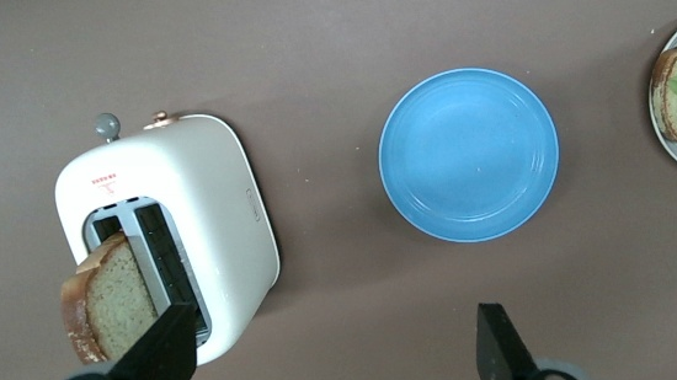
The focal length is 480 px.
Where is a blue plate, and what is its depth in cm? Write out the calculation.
Position in the image: (469, 140)
Opposite edges: (379, 155), (558, 155)
Size in pixels = 558 − 379 = 179 px
True size ≈ 19.9 cm
Distance = focal length × true size ÷ size in pixels = 480 × 19.9 ÷ 179 = 53.4 cm
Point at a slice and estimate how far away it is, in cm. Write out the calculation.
Position in the image: (108, 309)
Opposite edges: (63, 317), (144, 284)
Size in pixels = √((144 − 63)² + (317 − 284)²) = 87 px
True size ≈ 7.7 cm
Distance = focal length × true size ÷ size in pixels = 480 × 7.7 ÷ 87 = 42.5 cm
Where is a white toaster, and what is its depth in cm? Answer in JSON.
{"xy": [174, 186], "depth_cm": 41.6}
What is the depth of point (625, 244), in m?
0.560
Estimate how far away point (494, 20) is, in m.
0.529
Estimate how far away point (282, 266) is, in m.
0.594
